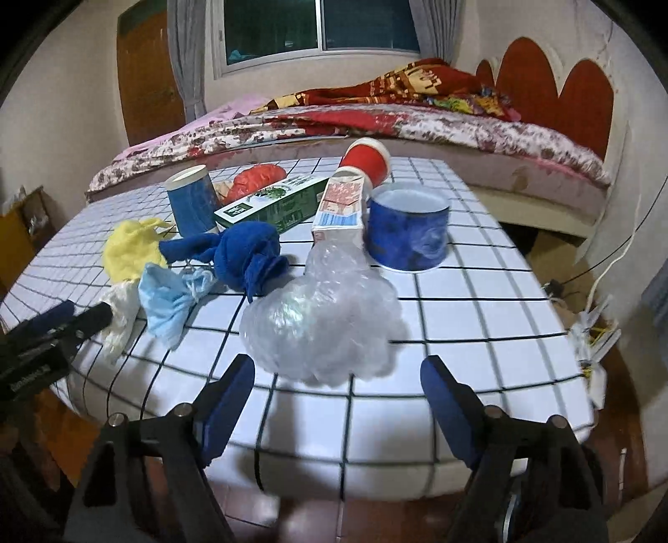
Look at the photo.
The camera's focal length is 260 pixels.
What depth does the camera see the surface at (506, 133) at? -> Around 46.8 centimetres.
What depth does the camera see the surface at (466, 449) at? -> Around 6.1 centimetres.
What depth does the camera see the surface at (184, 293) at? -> Around 18.1 centimetres.
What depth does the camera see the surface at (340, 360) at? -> Around 13.3 centimetres.
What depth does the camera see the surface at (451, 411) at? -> Around 7.7 centimetres.
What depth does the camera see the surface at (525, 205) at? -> Around 56.1 centimetres.
